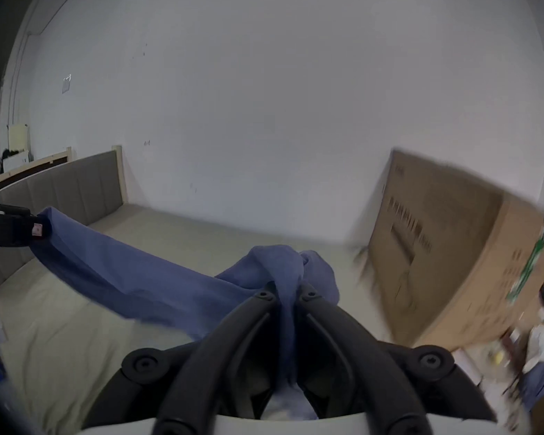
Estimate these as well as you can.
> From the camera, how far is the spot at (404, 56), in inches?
20.0 in
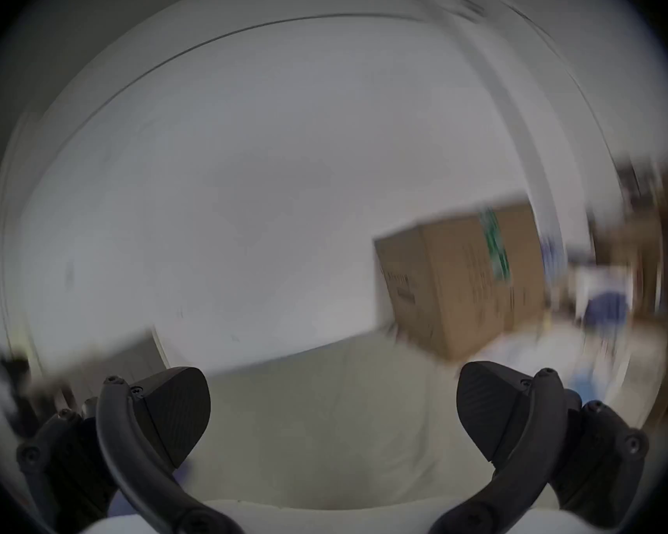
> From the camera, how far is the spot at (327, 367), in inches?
36.4 in
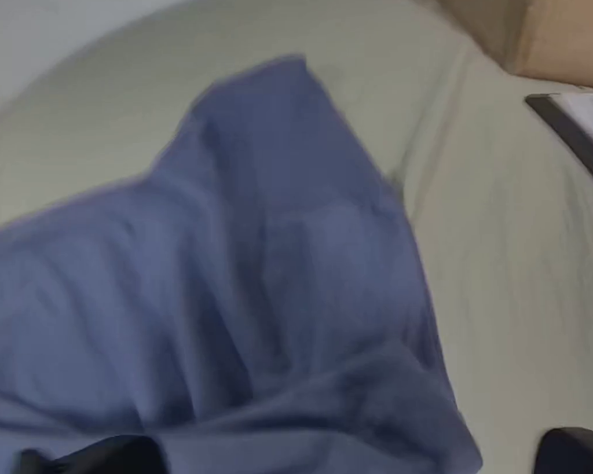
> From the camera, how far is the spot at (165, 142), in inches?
12.0 in
